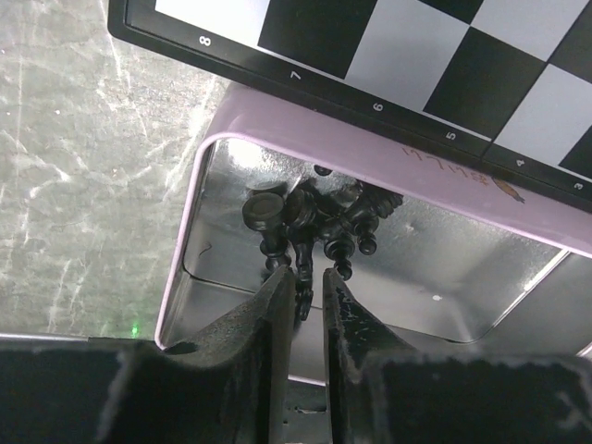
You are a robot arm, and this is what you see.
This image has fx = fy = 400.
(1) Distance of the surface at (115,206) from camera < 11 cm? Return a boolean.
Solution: false
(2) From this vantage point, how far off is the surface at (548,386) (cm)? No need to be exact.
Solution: approx. 3 cm
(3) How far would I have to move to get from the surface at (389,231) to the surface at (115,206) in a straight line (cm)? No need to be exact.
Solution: approx. 13 cm
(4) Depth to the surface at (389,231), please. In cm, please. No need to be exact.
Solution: approx. 20 cm
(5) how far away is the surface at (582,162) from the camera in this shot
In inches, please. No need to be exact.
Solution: approx. 6 in
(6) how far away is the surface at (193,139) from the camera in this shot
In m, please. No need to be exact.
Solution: approx. 0.17 m
